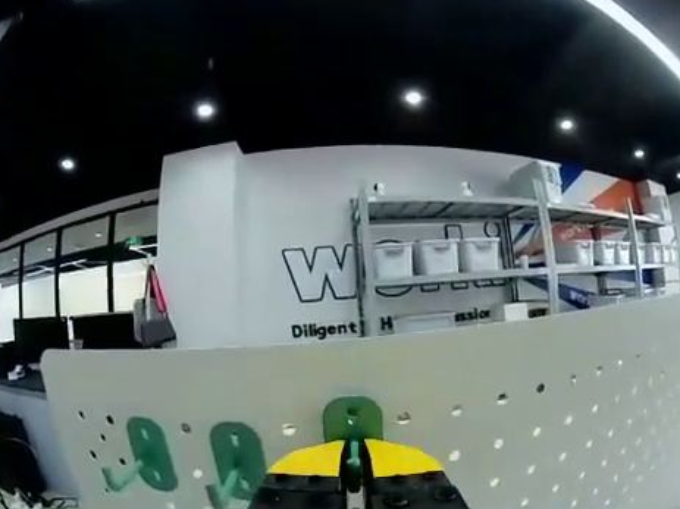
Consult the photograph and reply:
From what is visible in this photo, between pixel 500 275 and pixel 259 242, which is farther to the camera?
pixel 259 242

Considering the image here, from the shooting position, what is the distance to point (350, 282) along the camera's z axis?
257.0 centimetres

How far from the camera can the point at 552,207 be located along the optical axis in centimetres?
220.0

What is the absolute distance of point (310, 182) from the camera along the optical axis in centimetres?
270.4

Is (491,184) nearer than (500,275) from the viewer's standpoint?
No

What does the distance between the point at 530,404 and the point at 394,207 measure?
2.164m

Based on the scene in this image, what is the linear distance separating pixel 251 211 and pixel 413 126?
1736mm

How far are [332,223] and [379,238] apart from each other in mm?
423

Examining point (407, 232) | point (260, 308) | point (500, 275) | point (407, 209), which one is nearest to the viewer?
point (500, 275)

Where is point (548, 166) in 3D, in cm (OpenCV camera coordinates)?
(189.5, -88.3, 231.8)

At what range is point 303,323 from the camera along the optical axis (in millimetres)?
2499

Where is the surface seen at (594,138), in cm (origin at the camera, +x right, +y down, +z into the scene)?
(304.6, -156.4, 264.9)

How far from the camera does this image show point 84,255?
2.920 meters

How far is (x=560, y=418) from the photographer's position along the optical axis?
12.4 centimetres

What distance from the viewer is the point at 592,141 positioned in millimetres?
2709

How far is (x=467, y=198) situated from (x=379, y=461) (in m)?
2.312

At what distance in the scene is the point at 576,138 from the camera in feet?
8.956

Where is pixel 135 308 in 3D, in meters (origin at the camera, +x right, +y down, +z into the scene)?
(-1.633, 0.376, 2.062)

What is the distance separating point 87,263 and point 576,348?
4.281 meters

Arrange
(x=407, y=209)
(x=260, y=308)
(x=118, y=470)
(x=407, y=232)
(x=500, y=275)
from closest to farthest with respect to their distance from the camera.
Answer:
(x=118, y=470) < (x=500, y=275) < (x=407, y=209) < (x=260, y=308) < (x=407, y=232)

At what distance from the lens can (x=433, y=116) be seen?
2.750 m

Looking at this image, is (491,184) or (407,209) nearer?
(407,209)

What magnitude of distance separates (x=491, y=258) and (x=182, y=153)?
267.6 cm
